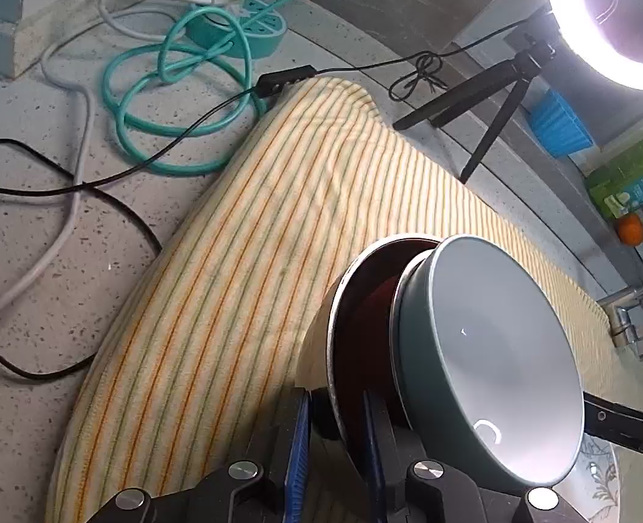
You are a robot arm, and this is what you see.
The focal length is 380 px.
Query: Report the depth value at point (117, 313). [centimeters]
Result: 18.2 cm or so.
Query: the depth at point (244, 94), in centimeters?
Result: Roughly 28.6 cm.
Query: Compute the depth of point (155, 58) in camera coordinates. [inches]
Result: 11.1 in from the camera.
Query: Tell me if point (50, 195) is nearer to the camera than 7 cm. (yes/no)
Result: No.
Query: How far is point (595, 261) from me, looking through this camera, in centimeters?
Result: 56.6 cm or so.
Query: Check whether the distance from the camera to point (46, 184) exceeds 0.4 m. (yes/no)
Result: No.
